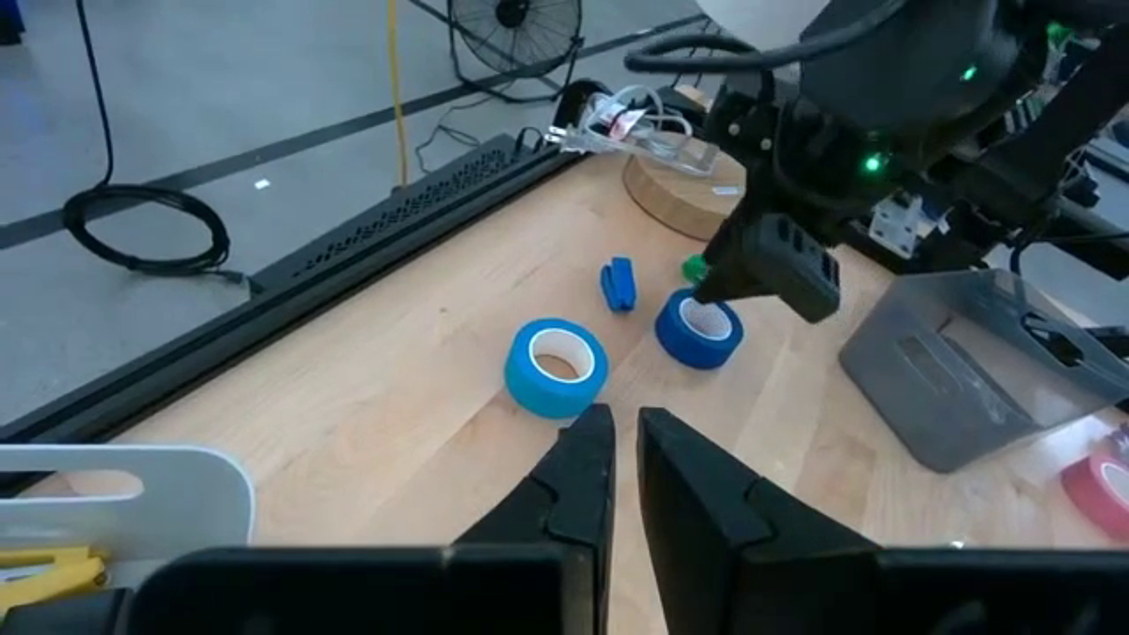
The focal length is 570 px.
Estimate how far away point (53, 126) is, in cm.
158.6
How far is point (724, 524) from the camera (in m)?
0.06
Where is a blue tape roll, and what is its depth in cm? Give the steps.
Location: (554, 397)
Edges: (533, 412), (577, 325)
Size in pixels = sqrt((577 - 533)**2 + (412 - 325)**2) = 97 px
True size ~ 6.3 cm
Depth = focal length * true size / size in pixels = 570 * 6.3 / 97 = 37.0 cm
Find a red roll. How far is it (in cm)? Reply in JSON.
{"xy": [1096, 478], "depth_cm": 44.6}
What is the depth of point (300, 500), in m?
0.27
